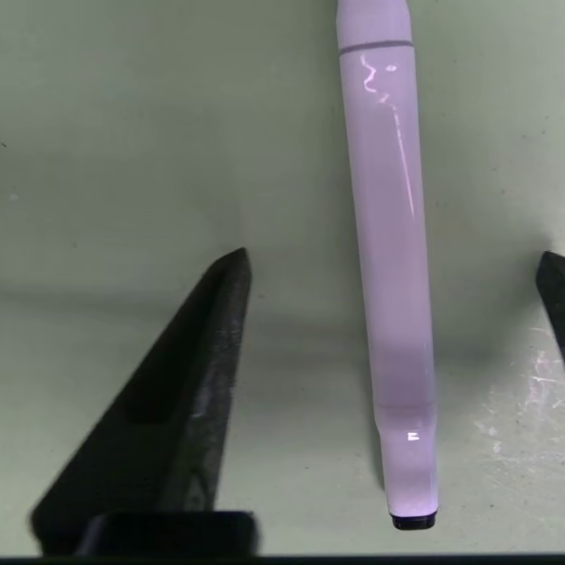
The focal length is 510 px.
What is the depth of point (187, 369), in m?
0.085
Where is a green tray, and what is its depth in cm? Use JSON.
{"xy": [87, 157], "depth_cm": 12.4}
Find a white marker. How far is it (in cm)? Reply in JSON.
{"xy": [385, 157], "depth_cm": 11.0}
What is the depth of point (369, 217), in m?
0.114
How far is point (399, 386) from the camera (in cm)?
12.1
